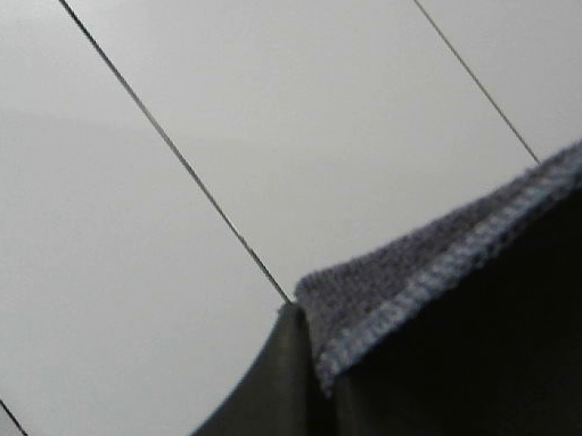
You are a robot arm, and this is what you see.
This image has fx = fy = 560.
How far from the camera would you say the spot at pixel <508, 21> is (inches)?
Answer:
Roughly 25.7 in
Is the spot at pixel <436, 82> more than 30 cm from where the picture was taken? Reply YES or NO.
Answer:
YES
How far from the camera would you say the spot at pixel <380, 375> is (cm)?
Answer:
Roughly 8.8 cm
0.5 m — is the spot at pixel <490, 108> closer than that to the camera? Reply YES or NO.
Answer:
NO
